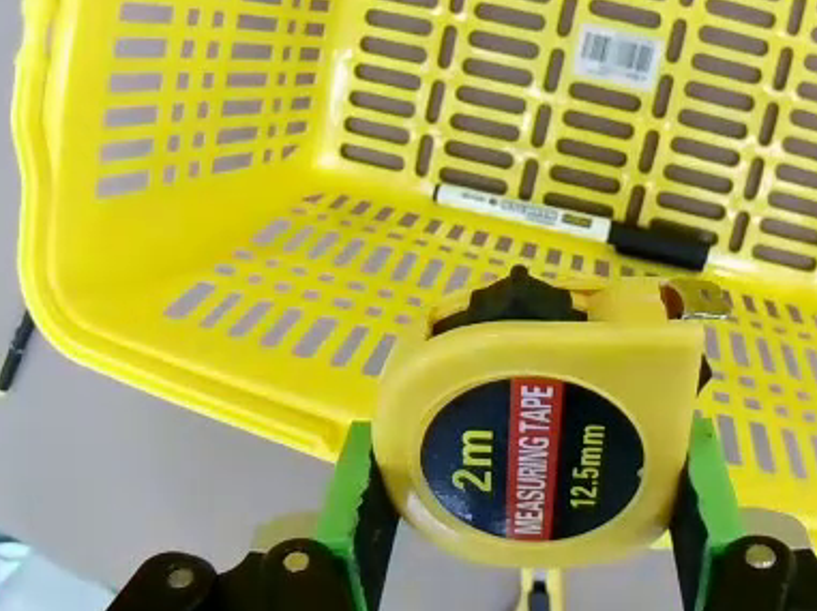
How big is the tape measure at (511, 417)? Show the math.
Physical span ~ 4.9 cm
Edges: (379, 409), (689, 428)
Apparent span = sqrt((689 - 379)**2 + (428 - 409)**2) = 311 px
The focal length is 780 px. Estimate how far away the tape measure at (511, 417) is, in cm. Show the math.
Depth = focal length * physical span / apparent span = 780 * 4.9 / 311 = 12.3 cm
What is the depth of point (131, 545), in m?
0.471
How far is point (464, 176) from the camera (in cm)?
38.9
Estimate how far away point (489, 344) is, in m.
0.113
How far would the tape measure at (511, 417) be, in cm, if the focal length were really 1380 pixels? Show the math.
Depth = focal length * physical span / apparent span = 1380 * 4.9 / 311 = 21.7 cm
